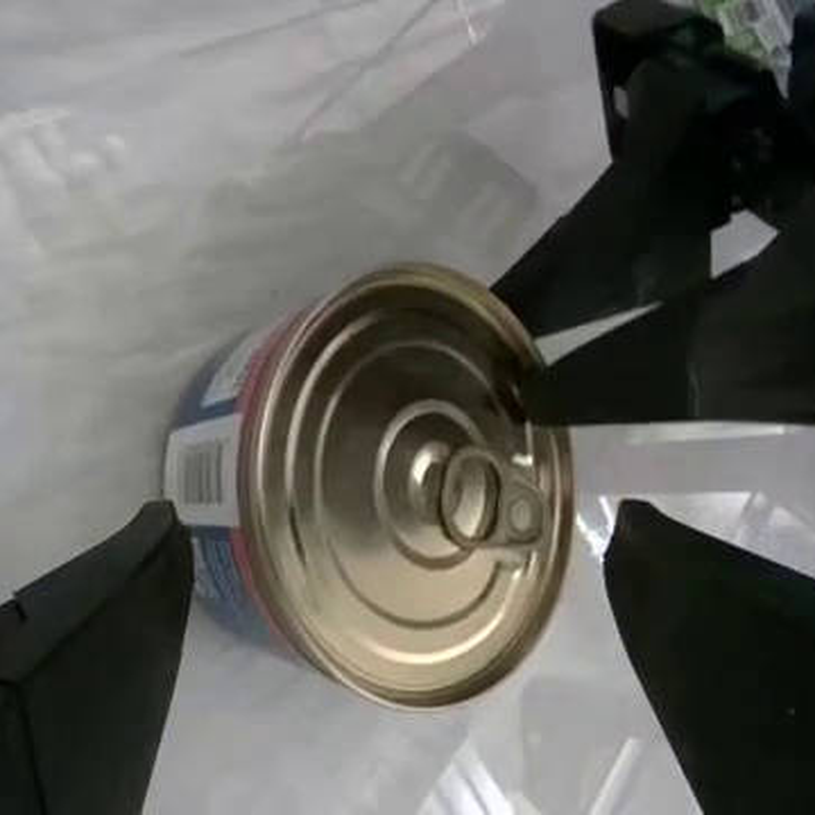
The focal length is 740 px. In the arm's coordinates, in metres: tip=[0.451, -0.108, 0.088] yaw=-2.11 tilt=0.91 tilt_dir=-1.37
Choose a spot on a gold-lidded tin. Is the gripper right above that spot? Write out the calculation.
Gold-lidded tin: at (365, 483)
Going straight down, the gripper lands at: (313, 546)
Gap right in the picture: about 0.012 m
Gap up in the picture: about 0.012 m
Picture right, in the arm's axes = (cos(yaw), sin(yaw)) = (cos(-2.11), sin(-2.11)) = (-0.513, -0.858)
Picture up, in the arm's axes = (-sin(yaw), cos(yaw)) = (0.858, -0.513)
Move = gap right * picture right + gap up * picture up = 0.012 * (-0.513, -0.858) + 0.012 * (0.858, -0.513) = (0.004, -0.016) m
Goal = tip + move = (0.451, -0.108) + (0.004, -0.016) = (0.455, -0.124) m
Length of the move = sqrt(0.004^2 + (-0.016)^2) = 0.016 m
Lined up (within 0.02 m)? 0.016 < 0.02, so yes
